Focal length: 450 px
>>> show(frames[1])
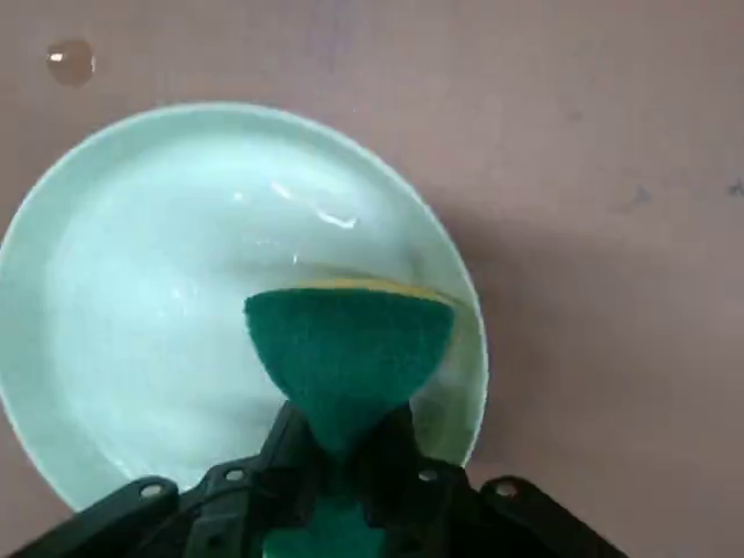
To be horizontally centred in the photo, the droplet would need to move right.
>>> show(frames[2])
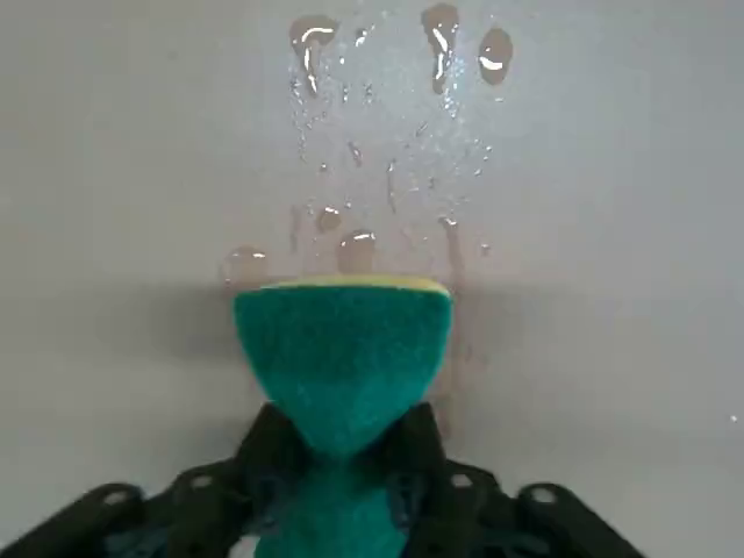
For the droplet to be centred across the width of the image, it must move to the left.
